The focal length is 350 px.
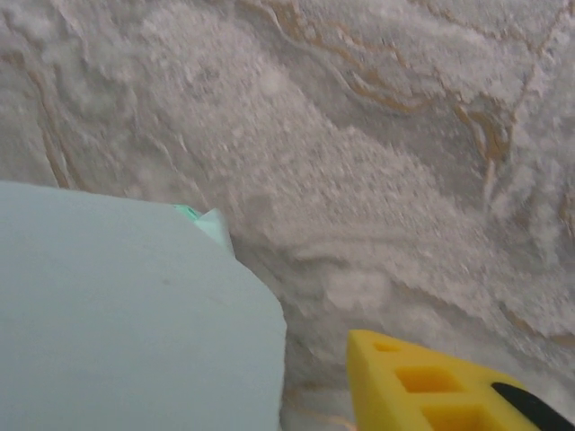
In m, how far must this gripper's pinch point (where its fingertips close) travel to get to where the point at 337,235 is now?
0.06

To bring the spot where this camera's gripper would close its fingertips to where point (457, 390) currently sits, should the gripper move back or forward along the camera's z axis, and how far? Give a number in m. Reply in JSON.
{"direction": "back", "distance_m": 0.030}

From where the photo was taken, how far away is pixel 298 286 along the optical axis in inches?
5.30

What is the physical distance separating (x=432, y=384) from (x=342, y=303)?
62 mm

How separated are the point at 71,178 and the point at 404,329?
14.5cm

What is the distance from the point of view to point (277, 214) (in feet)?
0.46

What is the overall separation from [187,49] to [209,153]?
0.05 meters

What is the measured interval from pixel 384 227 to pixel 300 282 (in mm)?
40

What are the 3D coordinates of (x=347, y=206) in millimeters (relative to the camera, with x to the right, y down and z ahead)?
(23, -4, 140)

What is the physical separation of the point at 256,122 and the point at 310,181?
3.4cm

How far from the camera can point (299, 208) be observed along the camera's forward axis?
0.14 metres

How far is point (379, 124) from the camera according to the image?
146 mm

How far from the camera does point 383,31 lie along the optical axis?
154 mm

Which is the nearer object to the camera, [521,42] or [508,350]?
[508,350]

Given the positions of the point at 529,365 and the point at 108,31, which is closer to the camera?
the point at 529,365

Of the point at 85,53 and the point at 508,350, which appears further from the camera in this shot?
the point at 85,53

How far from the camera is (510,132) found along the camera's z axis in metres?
0.15

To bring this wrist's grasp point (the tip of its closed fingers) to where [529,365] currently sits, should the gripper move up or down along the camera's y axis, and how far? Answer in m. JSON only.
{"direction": "down", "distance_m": 0.021}

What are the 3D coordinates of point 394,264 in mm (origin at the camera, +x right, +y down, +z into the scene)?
(41, 19, 136)

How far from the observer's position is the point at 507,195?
0.14m

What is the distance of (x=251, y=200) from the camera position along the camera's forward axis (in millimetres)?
140

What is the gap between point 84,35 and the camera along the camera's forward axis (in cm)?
15.4

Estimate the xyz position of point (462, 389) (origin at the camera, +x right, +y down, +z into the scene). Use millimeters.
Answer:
(31, 31, 62)

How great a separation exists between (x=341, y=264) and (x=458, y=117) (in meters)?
0.08

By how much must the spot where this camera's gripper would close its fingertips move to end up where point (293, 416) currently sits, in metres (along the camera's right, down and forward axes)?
(0.001, 0.037, 0.033)
